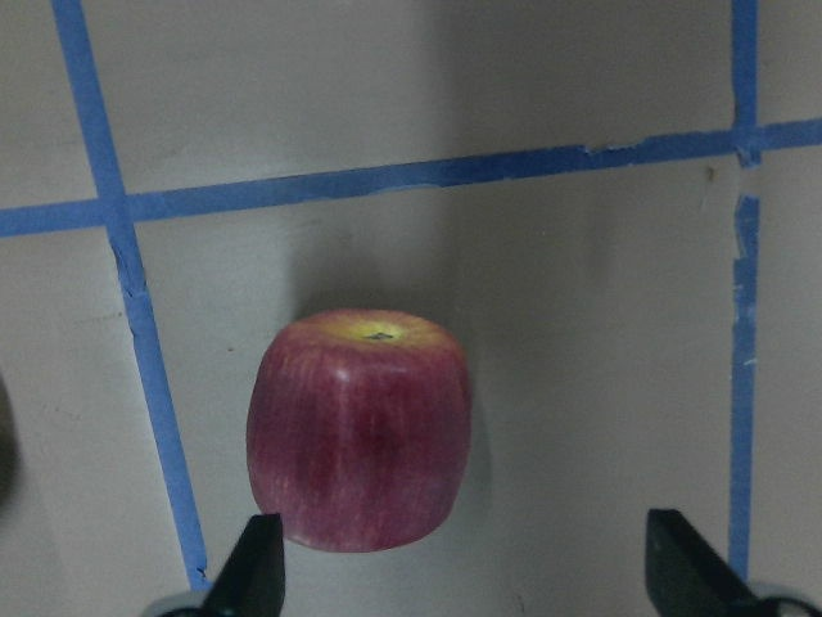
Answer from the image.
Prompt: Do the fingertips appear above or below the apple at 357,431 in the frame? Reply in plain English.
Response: The fingertips appear below the apple at 357,431 in the frame.

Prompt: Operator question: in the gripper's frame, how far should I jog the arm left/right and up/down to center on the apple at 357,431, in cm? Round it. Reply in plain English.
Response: Go 3 cm left and 2 cm up.

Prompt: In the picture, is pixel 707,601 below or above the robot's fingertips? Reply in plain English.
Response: In the picture, pixel 707,601 is below the robot's fingertips.

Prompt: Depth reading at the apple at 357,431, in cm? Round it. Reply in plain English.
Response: Estimated at 17 cm.

